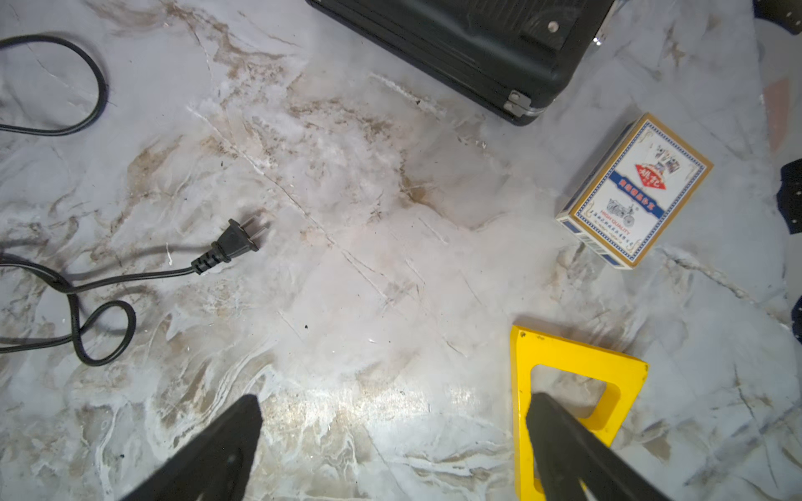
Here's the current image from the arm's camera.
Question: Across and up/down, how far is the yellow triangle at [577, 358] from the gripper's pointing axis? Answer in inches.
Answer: 5.2 right; 2.7 down

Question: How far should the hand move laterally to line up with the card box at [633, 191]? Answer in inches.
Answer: 6.6 right

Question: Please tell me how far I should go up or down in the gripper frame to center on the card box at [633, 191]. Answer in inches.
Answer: 1.3 up

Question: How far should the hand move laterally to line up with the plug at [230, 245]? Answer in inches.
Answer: 5.2 left

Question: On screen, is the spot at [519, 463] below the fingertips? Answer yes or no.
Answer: yes

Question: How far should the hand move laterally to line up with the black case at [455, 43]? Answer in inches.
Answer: 1.4 right

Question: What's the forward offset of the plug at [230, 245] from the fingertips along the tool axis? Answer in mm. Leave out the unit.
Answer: 136

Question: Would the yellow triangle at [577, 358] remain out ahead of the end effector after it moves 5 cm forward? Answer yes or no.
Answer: yes

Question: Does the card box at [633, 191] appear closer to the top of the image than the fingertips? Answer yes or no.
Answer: yes

